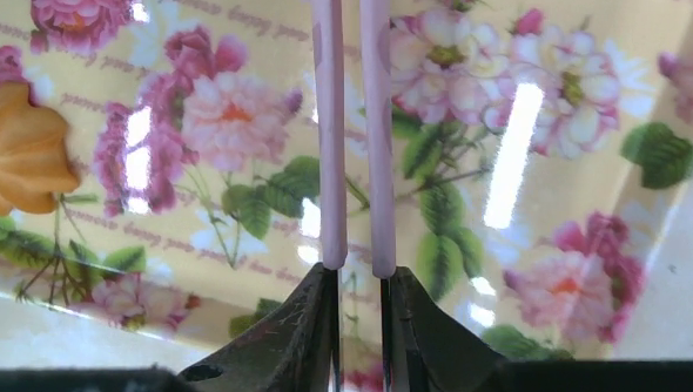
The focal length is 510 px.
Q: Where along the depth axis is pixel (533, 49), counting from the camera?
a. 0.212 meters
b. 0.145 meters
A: b.
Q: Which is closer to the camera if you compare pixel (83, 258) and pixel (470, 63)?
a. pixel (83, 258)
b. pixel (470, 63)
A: b.
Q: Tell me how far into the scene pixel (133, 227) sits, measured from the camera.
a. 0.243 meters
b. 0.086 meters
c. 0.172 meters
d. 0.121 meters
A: c.
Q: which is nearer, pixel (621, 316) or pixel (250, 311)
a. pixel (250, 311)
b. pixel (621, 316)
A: b.
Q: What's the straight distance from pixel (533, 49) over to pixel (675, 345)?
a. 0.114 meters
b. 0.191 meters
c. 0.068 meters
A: a.
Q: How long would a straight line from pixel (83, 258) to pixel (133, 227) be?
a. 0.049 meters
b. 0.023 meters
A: b.
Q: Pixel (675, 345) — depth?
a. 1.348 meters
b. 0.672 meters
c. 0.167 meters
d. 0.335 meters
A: c.
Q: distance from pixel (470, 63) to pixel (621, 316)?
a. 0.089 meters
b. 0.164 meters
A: a.
